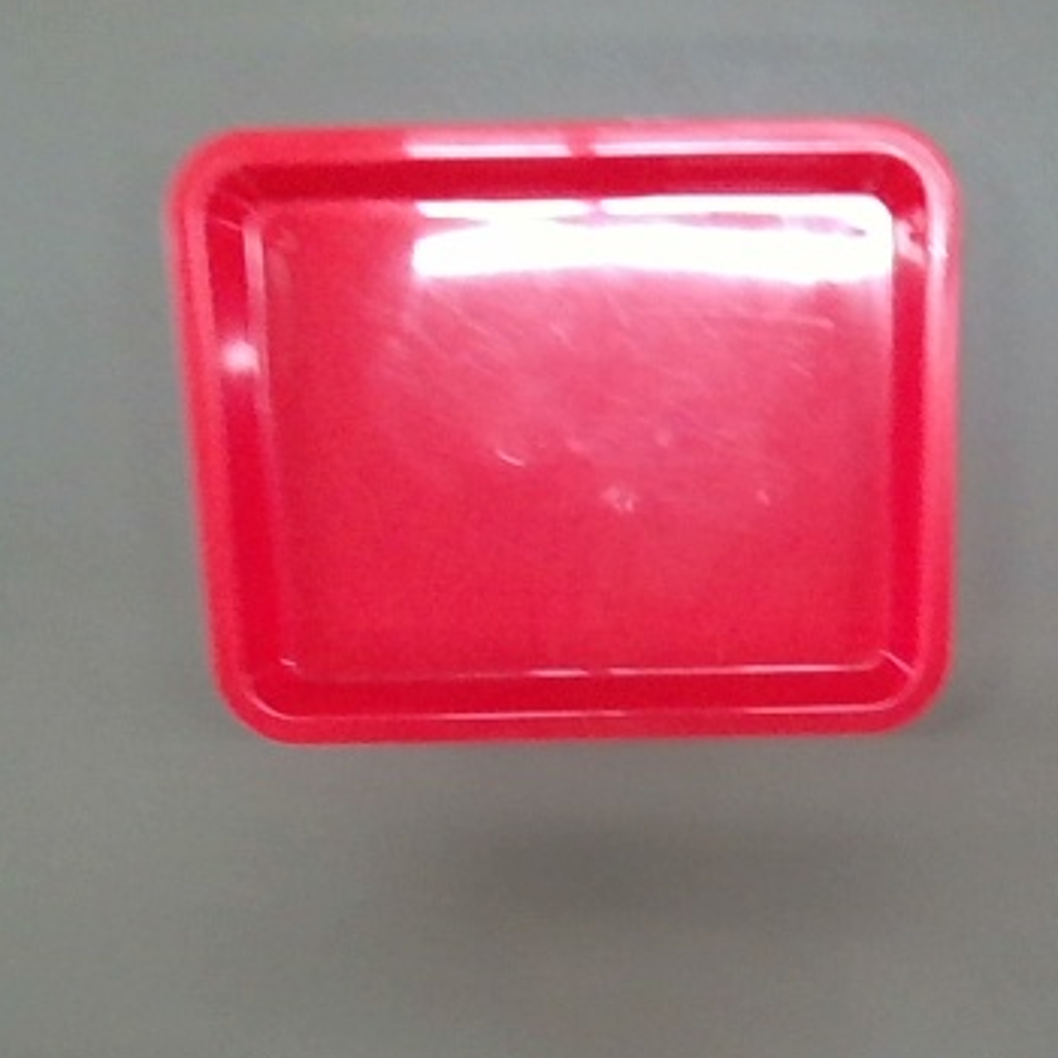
Looking at the red tray, how wide is it? -> 0.335 m
